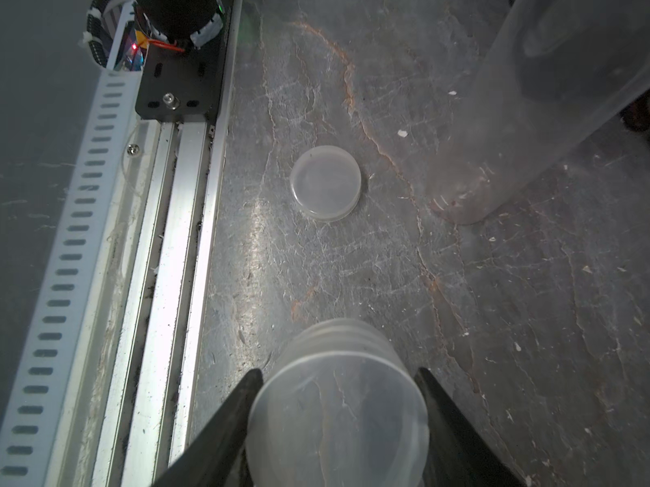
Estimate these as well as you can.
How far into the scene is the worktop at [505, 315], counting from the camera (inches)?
7.3 in.
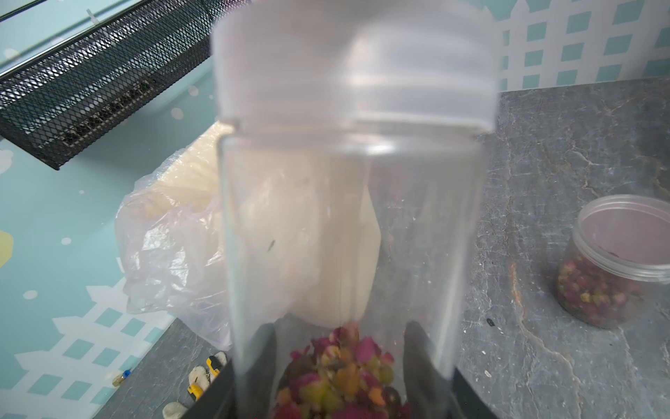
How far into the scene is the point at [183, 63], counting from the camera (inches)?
13.8 in.
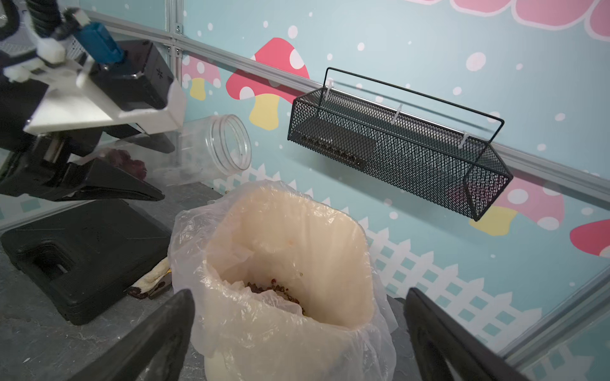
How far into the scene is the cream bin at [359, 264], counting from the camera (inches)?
12.2 in.
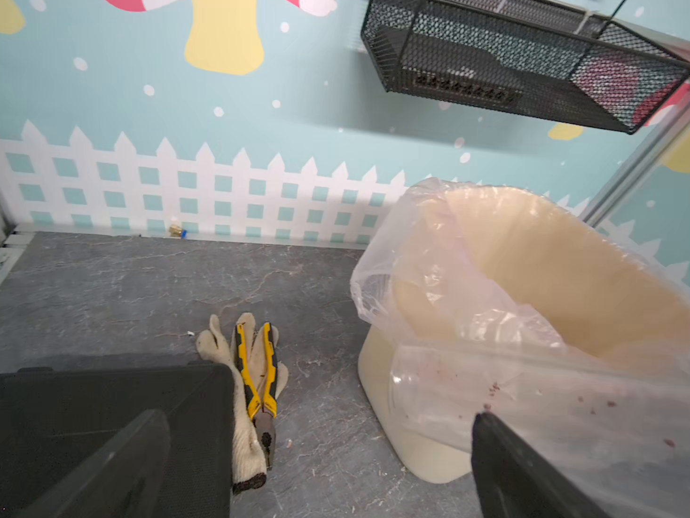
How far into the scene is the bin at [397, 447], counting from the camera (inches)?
15.5 in.
